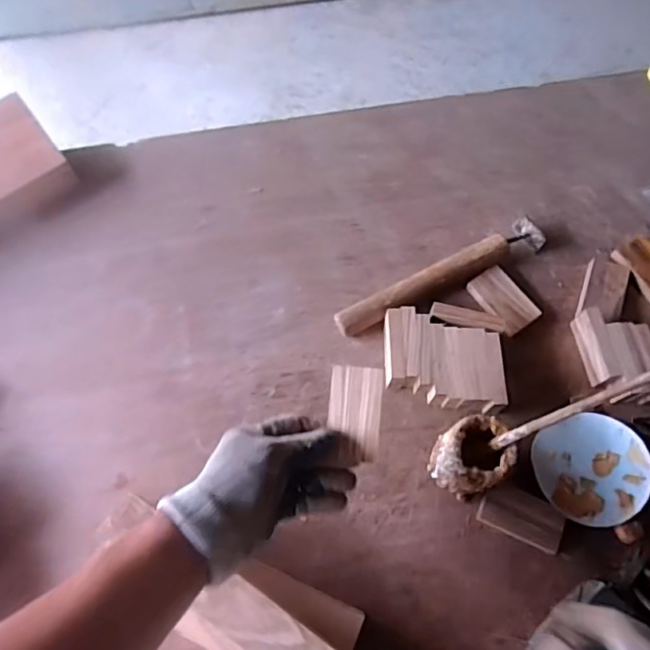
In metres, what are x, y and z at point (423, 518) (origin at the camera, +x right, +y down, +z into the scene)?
(0.102, 0.201, 0.594)

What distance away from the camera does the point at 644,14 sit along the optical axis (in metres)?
1.667

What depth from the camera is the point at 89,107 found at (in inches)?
67.60

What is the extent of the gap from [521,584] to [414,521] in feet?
0.390

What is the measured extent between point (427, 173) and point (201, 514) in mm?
529

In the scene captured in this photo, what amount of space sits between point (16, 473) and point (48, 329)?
0.166m

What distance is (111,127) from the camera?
1698 millimetres

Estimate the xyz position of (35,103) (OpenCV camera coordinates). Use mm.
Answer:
(-860, -659, 1700)

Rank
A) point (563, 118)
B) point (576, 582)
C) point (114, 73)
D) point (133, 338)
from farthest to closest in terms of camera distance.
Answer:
point (114, 73) > point (563, 118) > point (133, 338) > point (576, 582)

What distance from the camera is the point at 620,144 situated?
2.504 feet

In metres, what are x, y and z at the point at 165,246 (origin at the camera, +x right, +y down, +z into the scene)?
(-0.198, -0.098, 0.710)

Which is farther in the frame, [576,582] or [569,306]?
[569,306]

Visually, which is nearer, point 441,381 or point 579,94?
point 441,381

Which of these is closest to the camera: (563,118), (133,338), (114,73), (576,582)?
(576,582)

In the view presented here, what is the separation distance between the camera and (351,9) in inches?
70.24

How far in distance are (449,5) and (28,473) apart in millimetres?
1784

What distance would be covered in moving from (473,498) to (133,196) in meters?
0.549

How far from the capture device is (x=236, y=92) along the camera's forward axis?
1.722 metres

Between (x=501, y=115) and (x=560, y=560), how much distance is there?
559mm

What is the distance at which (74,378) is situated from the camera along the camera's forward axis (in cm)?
65.0

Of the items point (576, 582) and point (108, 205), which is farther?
point (108, 205)

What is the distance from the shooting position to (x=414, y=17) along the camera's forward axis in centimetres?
178.3

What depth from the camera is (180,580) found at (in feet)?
1.246
